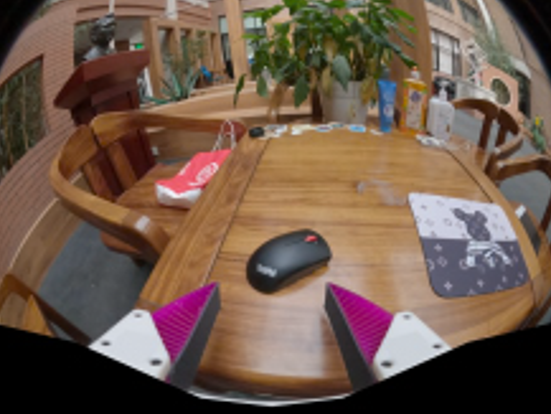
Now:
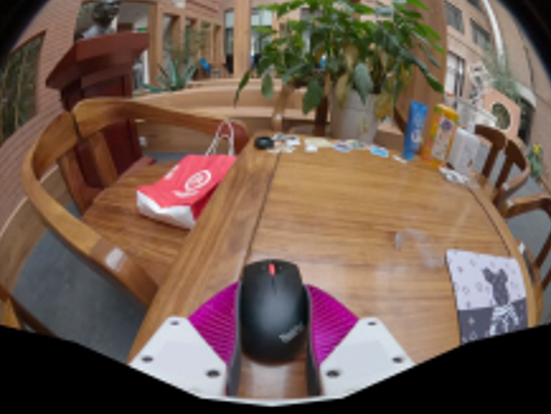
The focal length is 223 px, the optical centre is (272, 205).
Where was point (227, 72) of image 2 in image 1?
[228, 77]
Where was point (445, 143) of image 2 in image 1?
[417, 113]
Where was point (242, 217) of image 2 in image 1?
[237, 181]
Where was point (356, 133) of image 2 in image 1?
[347, 119]
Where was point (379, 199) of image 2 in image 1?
[349, 161]
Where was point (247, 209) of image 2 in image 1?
[240, 176]
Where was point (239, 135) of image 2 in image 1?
[240, 132]
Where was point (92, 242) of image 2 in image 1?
[123, 214]
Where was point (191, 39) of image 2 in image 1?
[189, 49]
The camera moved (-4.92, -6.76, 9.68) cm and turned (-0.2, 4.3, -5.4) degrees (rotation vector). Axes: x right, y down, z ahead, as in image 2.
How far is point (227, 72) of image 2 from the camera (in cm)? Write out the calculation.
Match in image 1: (228, 77)
Lens distortion: too large to triangulate
Estimated depth ≈ 556.4 cm
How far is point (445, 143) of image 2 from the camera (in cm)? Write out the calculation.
Match in image 1: (417, 113)
Lens distortion: too large to triangulate
Estimated depth ≈ 44.3 cm
